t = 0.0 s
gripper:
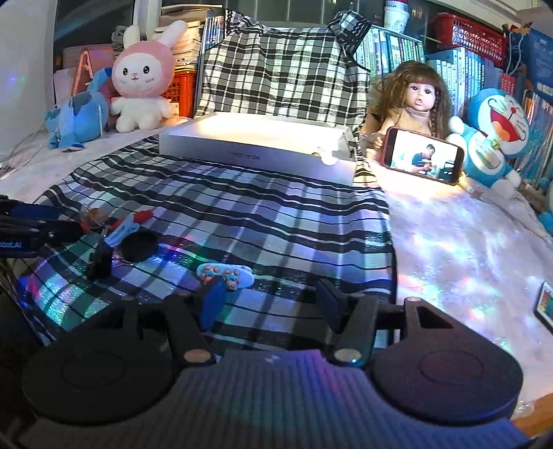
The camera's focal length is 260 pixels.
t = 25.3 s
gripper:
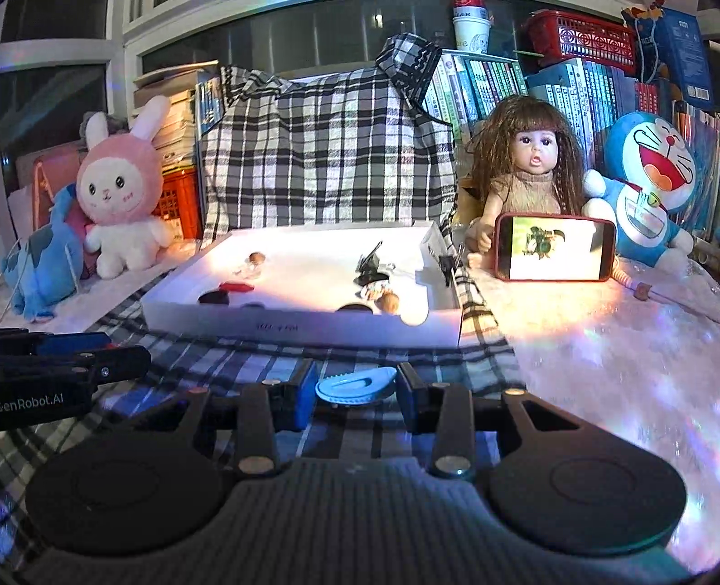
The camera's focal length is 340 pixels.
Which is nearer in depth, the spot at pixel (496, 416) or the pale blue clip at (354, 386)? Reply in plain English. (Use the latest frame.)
That would be the spot at pixel (496, 416).
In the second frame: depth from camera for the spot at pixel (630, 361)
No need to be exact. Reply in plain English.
Looks like 8 inches.
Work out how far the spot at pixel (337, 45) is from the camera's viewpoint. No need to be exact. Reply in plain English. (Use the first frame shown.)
The camera is 18 inches from the spot at pixel (337, 45).
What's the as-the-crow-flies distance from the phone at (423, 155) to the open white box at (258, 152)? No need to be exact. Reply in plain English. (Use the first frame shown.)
Best guess: 12 inches.
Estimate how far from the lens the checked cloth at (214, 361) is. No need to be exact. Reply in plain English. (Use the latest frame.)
Roughly 10 inches.
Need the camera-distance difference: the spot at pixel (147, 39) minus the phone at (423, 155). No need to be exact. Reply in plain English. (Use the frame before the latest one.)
12 inches, approximately.
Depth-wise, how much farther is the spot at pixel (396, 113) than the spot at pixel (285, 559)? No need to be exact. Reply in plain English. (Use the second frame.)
I'd say 16 inches.
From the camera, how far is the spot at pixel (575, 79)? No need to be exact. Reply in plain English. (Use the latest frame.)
15 inches.
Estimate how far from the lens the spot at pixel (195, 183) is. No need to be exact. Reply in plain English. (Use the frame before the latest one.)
12 inches.
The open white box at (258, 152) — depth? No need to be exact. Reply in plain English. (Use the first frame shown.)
It's roughly 13 inches from the lens.
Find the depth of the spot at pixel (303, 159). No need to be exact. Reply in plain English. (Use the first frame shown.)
Roughly 13 inches from the viewpoint.
